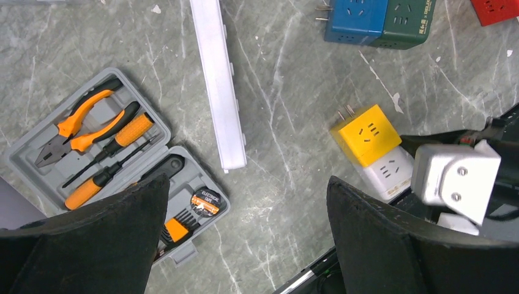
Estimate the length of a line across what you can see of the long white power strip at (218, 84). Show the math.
Actual size ≈ 2.9 cm
Edges: (206, 87), (232, 82)
Apparent size = √((232 - 206)² + (87 - 82)²) = 26 px
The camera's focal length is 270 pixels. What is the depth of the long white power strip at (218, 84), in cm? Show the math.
Depth = focal length × actual size / apparent size = 270 × 2.9 / 26 = 30.1 cm
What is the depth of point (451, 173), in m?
0.186
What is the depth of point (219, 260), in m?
0.421
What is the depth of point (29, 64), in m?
0.350
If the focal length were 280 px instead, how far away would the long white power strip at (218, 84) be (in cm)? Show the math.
Depth = focal length × actual size / apparent size = 280 × 2.9 / 26 = 31.2 cm
